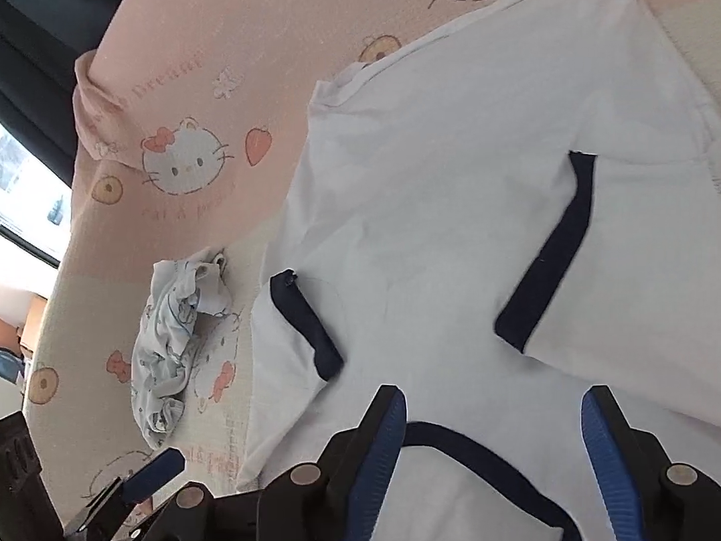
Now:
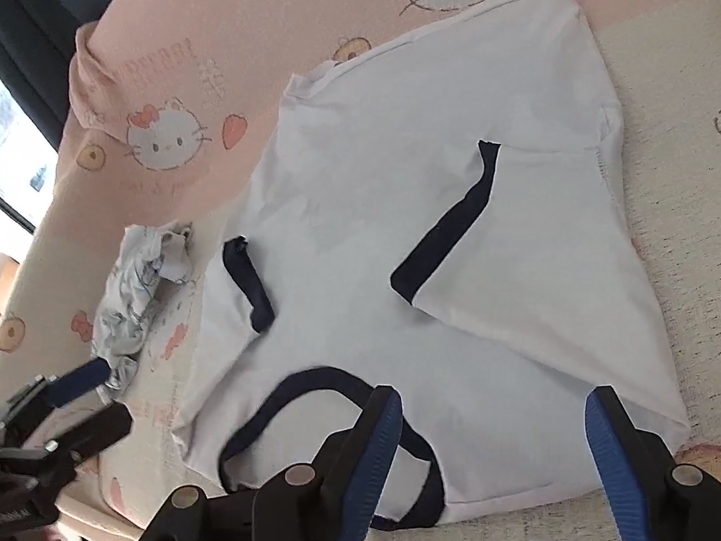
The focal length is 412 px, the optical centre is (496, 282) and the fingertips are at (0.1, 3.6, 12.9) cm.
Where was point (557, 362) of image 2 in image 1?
[696, 409]
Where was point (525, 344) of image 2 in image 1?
[658, 391]
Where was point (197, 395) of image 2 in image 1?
[261, 448]
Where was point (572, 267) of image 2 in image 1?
[702, 301]
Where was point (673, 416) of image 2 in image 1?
out of view
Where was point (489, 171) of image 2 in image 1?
[585, 186]
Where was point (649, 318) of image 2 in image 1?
out of view
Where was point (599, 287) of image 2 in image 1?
out of view
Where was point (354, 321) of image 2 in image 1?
[446, 369]
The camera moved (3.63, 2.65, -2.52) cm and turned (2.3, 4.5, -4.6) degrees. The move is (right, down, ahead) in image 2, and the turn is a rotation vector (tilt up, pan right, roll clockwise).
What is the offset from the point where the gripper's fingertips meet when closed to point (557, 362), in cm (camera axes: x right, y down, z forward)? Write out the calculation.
Match in image 1: (696, 409)
Lens distortion: too large to triangulate
Depth ≈ 16.1 cm
Right of the camera = (x − centre x) × depth ÷ focal length = (557 − 496) × 16.1 ÷ 412 = 2.4 cm
Down from the camera = (y − centre y) × depth ÷ focal length = (362 − 282) × 16.1 ÷ 412 = 3.1 cm
From the fingertips = (right, down, depth) − fingertips = (2.4, 3.1, 16.1) − (0.1, 3.6, 12.9) = (2.3, -0.5, 3.2) cm
Is that point where the fingertips would close? no
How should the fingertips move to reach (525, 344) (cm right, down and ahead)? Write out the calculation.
Match in image 1: (658, 391)
Lens distortion: too large to triangulate
Depth ≈ 17.1 cm
Right of the camera = (x − centre x) × depth ÷ focal length = (525 − 496) × 17.1 ÷ 412 = 1.2 cm
Down from the camera = (y − centre y) × depth ÷ focal length = (344 − 282) × 17.1 ÷ 412 = 2.6 cm
From the fingertips = (right, down, depth) − fingertips = (1.2, 2.6, 17.1) − (0.1, 3.6, 12.9) = (1.1, -1.0, 4.2) cm
Is that point where the fingertips would close? no
